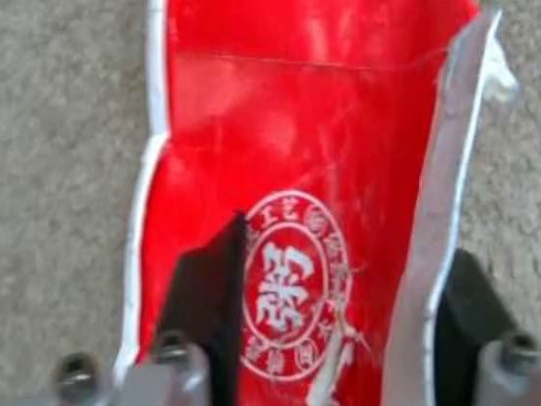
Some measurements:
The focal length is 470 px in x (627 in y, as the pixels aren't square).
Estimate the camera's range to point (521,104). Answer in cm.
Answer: Roughly 14.3 cm from the viewpoint.
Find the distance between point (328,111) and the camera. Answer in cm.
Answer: That's 13.2 cm.
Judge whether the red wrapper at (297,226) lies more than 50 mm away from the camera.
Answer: yes
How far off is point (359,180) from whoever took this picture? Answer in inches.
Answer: Roughly 5.1 in from the viewpoint.
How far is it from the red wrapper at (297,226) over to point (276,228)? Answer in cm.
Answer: ~0.6 cm
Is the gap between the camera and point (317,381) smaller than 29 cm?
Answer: yes
